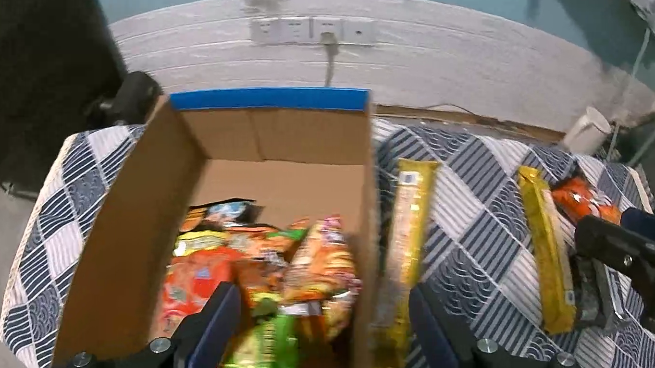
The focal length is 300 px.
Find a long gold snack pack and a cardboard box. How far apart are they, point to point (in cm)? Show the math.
Long gold snack pack: at (416, 176), depth: about 28.3 cm
Cardboard box: at (293, 150), depth: about 33.9 cm
Difference across the image: about 13.2 cm
Depth difference = 33.9 - 28.3 = 5.6 cm
Distance = sqrt(difference across the image^2 + depth difference^2) = sqrt(13.2^2 + 5.6^2) = 14.3 cm
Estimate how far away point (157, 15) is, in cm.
63.9
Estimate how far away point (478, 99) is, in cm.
83.2
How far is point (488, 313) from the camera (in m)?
0.26
